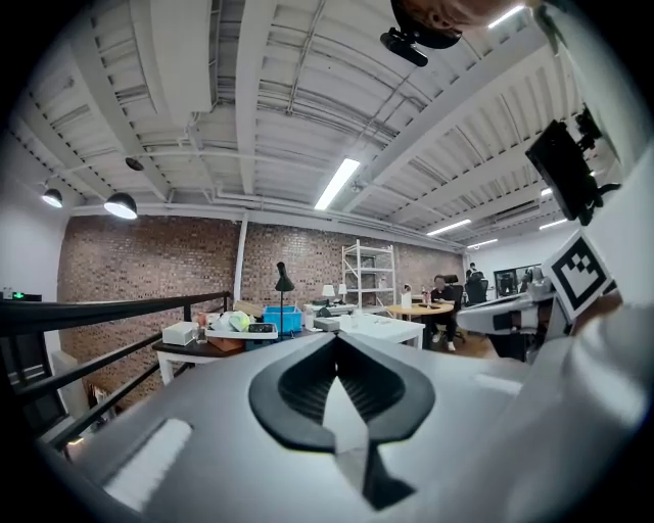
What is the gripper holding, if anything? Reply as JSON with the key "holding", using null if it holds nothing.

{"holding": null}

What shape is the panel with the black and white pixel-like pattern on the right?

The panel with the black and white pattern is square.

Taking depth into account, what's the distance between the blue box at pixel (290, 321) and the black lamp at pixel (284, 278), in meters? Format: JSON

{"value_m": 0.37}

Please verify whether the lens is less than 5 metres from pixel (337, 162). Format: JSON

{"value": true}

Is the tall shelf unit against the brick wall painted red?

No, the tall shelf unit against the brick wall is white.

